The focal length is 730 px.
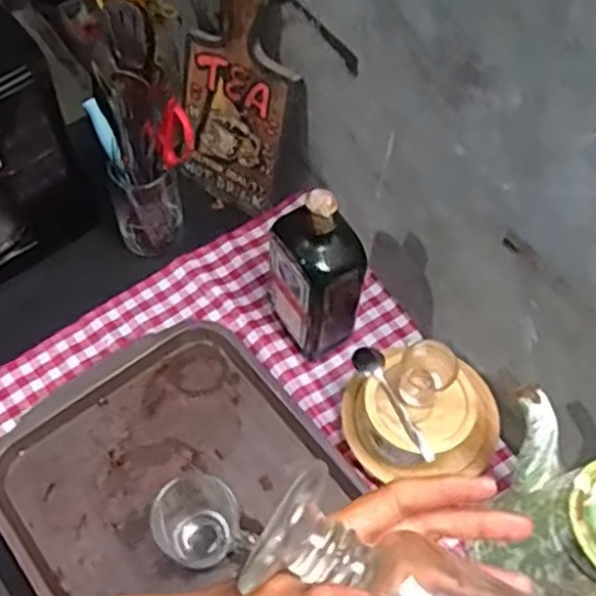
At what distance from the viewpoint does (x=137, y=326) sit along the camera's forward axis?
828 millimetres

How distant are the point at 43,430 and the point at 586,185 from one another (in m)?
0.56

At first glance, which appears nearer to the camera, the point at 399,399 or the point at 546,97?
the point at 546,97

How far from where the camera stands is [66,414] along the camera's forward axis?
75.5 centimetres

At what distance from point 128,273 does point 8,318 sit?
14.9cm

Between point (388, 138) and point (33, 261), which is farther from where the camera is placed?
point (33, 261)

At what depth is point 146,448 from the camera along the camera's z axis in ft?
2.46

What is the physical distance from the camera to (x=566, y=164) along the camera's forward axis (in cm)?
52.5

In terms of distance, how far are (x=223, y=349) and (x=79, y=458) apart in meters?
0.20

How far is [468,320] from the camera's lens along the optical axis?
752 mm

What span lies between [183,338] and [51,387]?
0.15m

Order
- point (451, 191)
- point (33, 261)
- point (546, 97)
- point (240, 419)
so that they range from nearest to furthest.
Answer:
point (546, 97)
point (451, 191)
point (240, 419)
point (33, 261)

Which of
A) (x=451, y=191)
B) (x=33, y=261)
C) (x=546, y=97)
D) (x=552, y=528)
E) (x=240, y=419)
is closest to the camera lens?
(x=546, y=97)

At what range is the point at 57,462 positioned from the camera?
729 millimetres

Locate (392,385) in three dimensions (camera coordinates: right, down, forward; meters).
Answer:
(0.087, 0.082, 0.679)

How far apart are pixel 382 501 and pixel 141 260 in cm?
59.9

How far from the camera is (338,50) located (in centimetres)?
69.2

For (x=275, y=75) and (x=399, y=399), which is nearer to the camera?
(x=399, y=399)

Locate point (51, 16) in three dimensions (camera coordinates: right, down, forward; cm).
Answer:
(-84.9, -96.8, 250.2)

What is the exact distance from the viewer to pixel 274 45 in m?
0.77

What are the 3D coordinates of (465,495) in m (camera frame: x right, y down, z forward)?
(0.080, 0.094, 0.349)

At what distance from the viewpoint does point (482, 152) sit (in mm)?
600

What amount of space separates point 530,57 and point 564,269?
6.79 inches
